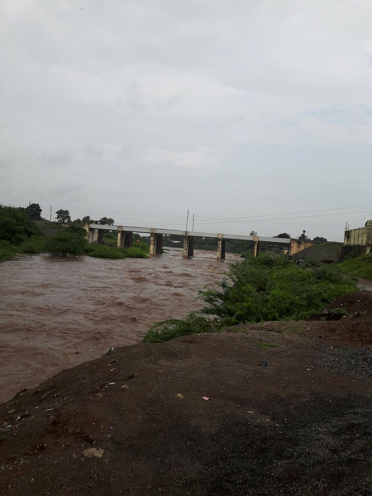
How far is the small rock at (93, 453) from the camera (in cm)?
292.6
